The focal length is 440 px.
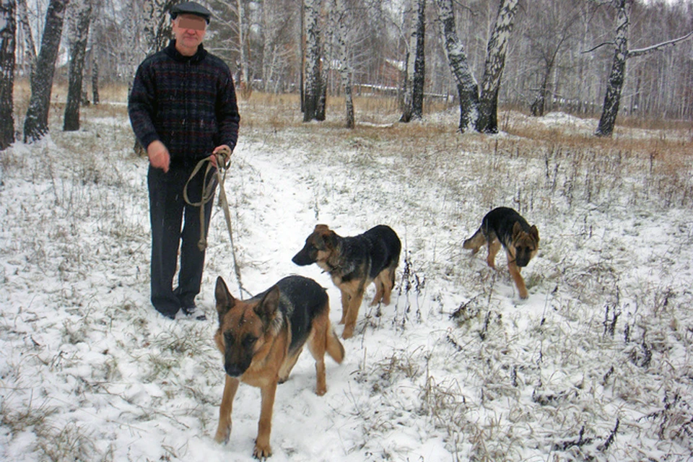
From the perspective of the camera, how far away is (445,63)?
40344 mm

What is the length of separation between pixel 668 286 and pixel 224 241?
5.80m

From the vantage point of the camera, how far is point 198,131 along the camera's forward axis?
397 cm

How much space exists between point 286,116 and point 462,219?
600 inches

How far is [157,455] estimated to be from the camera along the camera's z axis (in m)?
2.78

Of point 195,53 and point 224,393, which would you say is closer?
point 224,393

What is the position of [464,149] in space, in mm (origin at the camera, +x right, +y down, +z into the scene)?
(3097, -2150, 11445)

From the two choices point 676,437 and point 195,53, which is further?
point 195,53

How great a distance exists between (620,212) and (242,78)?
3169 centimetres

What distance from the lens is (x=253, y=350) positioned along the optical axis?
2654 millimetres

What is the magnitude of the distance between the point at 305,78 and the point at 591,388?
16545 mm

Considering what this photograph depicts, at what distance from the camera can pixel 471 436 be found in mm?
3059

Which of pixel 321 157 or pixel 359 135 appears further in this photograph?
pixel 359 135

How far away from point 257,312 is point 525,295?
3.64 meters

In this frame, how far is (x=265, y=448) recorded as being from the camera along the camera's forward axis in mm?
2969

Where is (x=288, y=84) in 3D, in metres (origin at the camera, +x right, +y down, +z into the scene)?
(-6.94, -17.54, 52.06)

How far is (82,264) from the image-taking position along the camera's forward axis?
507cm

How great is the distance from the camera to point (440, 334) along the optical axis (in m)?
4.41

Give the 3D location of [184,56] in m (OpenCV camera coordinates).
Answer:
(-1.42, -1.53, 3.83)

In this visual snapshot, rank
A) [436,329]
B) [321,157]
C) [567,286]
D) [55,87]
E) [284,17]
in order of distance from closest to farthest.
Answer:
[436,329], [567,286], [321,157], [55,87], [284,17]

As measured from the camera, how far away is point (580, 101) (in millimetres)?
34312

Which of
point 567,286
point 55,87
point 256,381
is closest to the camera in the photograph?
point 256,381

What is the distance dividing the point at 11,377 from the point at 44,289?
58.5 inches
